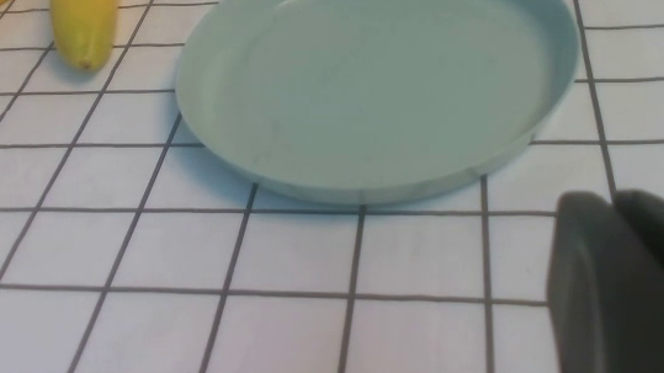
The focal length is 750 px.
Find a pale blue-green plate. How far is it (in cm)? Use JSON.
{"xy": [381, 73], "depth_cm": 36.7}
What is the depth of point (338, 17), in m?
0.409
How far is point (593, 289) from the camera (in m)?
0.086
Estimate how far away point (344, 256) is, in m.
0.289
